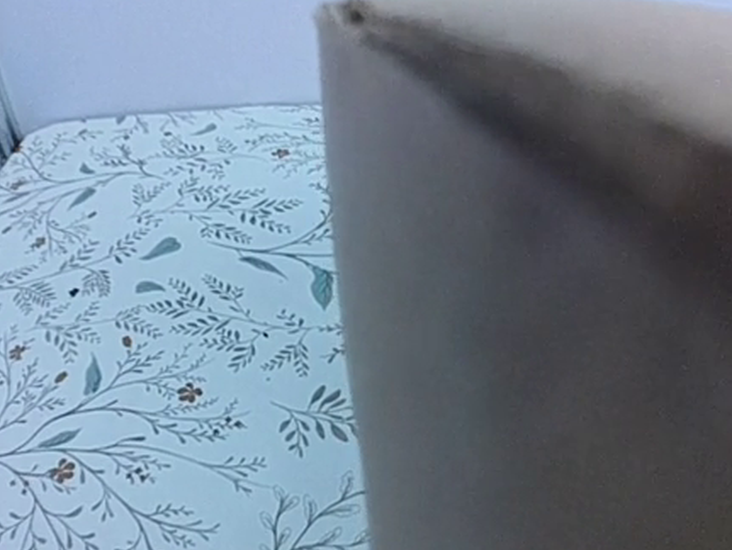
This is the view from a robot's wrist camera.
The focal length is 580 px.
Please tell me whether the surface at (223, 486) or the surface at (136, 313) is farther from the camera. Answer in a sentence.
The farther one is the surface at (136, 313).
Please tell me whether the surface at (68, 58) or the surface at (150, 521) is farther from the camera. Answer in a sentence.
The farther one is the surface at (68, 58).
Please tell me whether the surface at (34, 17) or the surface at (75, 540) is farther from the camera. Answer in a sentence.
The farther one is the surface at (34, 17).
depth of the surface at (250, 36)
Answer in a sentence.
The camera is 51.4 cm from the surface at (250, 36).
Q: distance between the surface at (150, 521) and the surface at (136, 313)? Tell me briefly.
Close to 15.1 cm.
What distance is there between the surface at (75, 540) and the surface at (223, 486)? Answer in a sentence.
I get 9.0 cm.
